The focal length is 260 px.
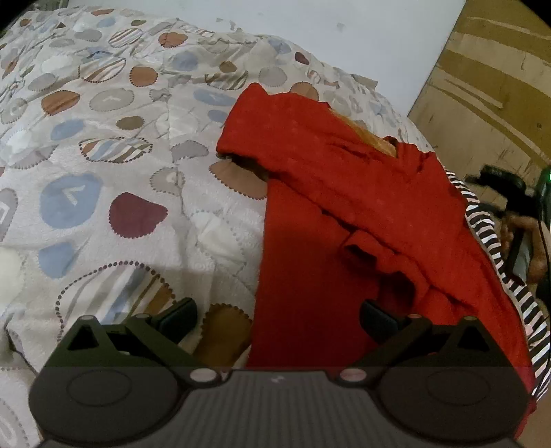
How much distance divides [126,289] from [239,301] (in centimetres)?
7.3

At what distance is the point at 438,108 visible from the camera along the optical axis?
1.037 meters

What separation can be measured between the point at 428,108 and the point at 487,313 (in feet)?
4.434

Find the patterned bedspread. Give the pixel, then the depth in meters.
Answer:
(103,144), 0.206 meters

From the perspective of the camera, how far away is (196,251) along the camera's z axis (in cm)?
16.7

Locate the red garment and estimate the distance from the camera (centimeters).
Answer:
(338,214), 22.9 centimeters

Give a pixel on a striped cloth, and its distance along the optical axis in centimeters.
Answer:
(482, 227), 52.0 centimeters

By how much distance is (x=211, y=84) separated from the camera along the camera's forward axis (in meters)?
0.376

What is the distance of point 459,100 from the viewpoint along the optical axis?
2.910ft

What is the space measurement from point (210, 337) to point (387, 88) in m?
1.560

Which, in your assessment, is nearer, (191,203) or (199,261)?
(199,261)

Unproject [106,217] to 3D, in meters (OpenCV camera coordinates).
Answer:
(-0.124, -0.015, 0.153)

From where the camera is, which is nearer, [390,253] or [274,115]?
[390,253]

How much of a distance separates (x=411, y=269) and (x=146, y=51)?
1.789 feet

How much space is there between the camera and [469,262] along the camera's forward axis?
251mm

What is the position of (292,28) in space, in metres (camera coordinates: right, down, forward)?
(0.072, -1.081, 0.982)

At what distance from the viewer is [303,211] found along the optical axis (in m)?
0.222

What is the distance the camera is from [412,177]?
1.241ft

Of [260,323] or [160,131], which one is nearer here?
[260,323]

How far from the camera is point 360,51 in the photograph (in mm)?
1053
